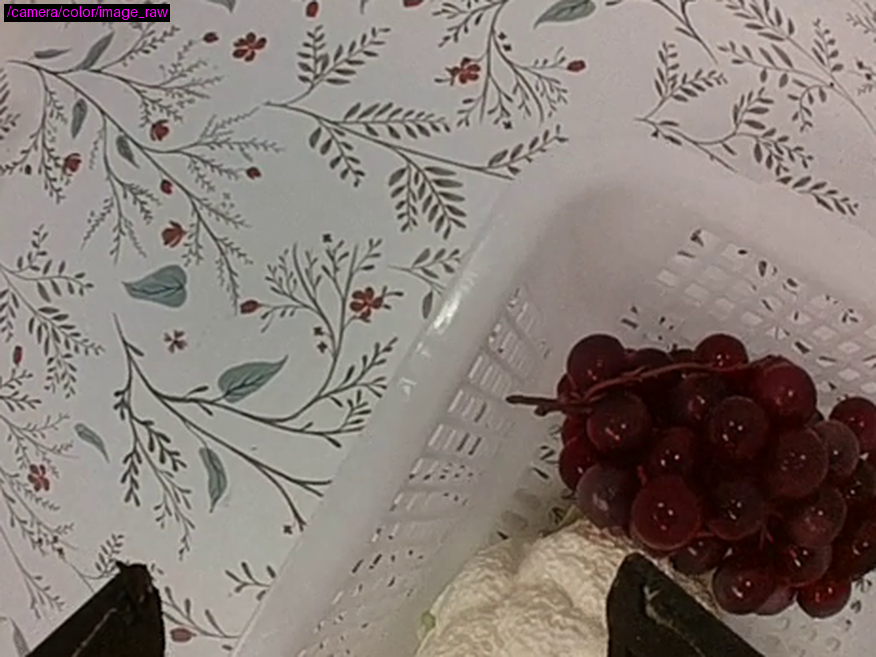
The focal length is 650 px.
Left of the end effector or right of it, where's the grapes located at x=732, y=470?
Horizontally, the grapes located at x=732, y=470 is offset from the gripper to the right.
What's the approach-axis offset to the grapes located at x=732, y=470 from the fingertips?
The gripper's remaining advance to be level with the grapes located at x=732, y=470 is 5.1 centimetres.
